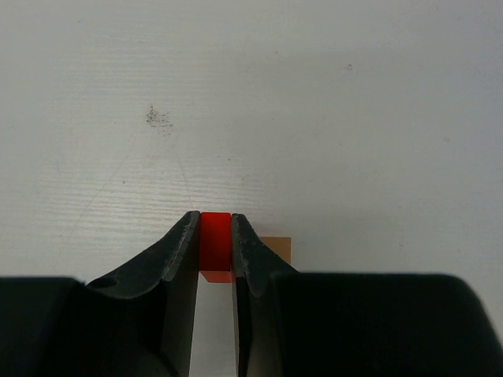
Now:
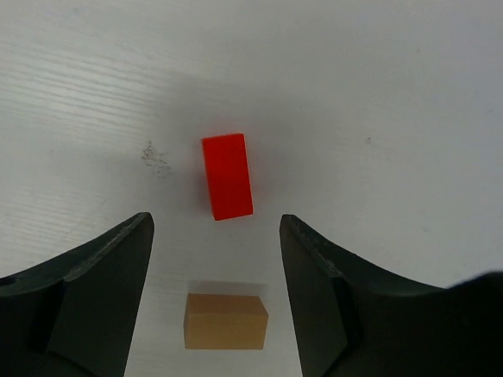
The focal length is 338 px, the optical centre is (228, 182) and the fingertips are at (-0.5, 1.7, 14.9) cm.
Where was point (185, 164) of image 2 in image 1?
[186, 119]
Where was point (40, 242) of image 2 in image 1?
[67, 215]
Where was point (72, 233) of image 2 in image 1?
[94, 200]
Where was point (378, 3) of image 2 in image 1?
out of view
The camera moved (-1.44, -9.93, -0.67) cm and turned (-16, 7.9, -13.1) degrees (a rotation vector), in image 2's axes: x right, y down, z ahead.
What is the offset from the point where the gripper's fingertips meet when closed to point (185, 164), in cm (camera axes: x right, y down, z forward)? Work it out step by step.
In image 1: (186, 119)
Lens distortion: small
Without the rotation = (186, 119) rotated by (16, -7.9, 13.1) degrees = (160, -5)
Shift in y = -5 - 164 = -169 px
Pixels from centre = -5 - 182 = -187 px
Depth = (focal length · move down - pixels from centre · move ahead) / shift = (338 · (-9.93) - (-187) · (-0.67)) / (-169) = (-3356.34 - 125.29) / (-169) = -3481.63 / (-169) = 20.6 cm
Right of the camera = (x - centre x) · depth / focal length = (185 - 228) · 20.6 / 338 = -2.6 cm
Down from the camera = (y - centre y) · depth / focal length = (164 - 182) · 20.6 / 338 = -1.1 cm
Offset = (right, down, depth) - fingertips = (-2.6, -1.1, 20.6) - (-0.5, 1.7, 14.9) = (-2.1, -2.8, 5.7) cm
If I closed now, would that point be between the fingertips? no
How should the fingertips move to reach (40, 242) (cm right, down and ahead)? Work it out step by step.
In image 1: (67, 215)
Lens distortion: small
Without the rotation = (67, 215) rotated by (16, -7.9, 13.1) degrees = (7, 71)
Shift in y = 71 - 242 = -171 px
Pixels from centre = 71 - 182 = -111 px
Depth = (focal length · move down - pixels from centre · move ahead) / shift = (338 · (-9.93) - (-111) · (-0.67)) / (-171) = (-3356.34 - 74.37) / (-171) = -3430.71 / (-171) = 20.1 cm
Right of the camera ≈ -11.3 cm
Down from the camera ≈ 3.7 cm
Offset = (right, down, depth) - fingertips = (-11.3, 3.7, 20.1) - (-0.5, 1.7, 14.9) = (-10.8, 2.0, 5.2) cm
If I closed now, would that point be between the fingertips? no
